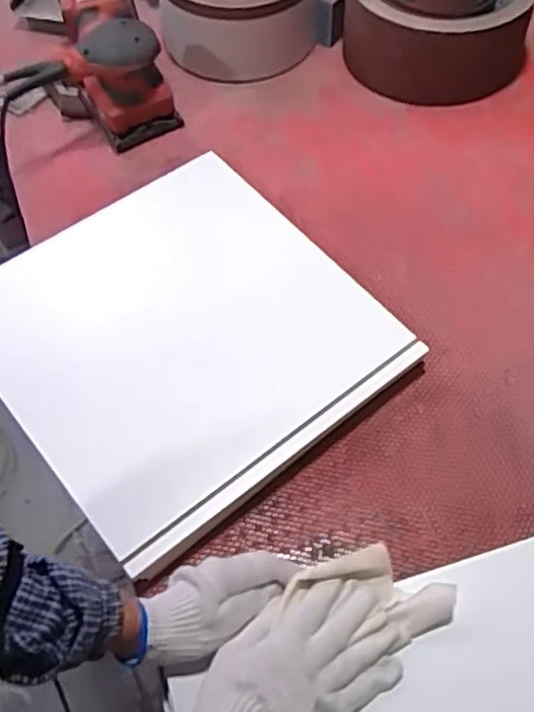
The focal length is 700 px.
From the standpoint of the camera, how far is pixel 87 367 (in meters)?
0.739

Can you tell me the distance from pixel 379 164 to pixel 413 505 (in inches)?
16.71

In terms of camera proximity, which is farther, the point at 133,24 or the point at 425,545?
the point at 133,24

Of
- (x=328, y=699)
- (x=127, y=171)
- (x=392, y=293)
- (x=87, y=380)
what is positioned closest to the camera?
(x=328, y=699)

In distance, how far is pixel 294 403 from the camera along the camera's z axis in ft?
2.290

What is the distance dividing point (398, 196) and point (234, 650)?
55.1 centimetres

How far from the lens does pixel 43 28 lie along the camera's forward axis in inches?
41.54

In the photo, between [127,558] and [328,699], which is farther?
[127,558]

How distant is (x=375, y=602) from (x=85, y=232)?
1.689ft

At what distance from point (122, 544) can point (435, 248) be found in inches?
19.04

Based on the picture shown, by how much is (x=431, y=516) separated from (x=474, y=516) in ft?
0.134

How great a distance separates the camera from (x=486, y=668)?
0.579m

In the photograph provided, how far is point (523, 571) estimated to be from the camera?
1.968 ft

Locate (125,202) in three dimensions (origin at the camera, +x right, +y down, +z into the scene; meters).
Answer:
(-0.164, -0.179, 0.836)

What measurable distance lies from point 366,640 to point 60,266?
0.512 meters

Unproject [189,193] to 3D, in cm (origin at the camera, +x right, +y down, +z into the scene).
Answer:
(-9.0, -19.1, 83.8)

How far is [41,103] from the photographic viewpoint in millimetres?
983

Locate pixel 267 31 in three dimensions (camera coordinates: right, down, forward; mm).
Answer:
(2, -434, 954)

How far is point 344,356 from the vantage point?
2.368ft

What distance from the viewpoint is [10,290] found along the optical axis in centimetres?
78.1

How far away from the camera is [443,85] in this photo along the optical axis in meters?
0.948

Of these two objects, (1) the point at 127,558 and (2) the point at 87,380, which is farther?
(2) the point at 87,380

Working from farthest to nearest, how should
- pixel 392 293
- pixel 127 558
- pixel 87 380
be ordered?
pixel 392 293, pixel 87 380, pixel 127 558
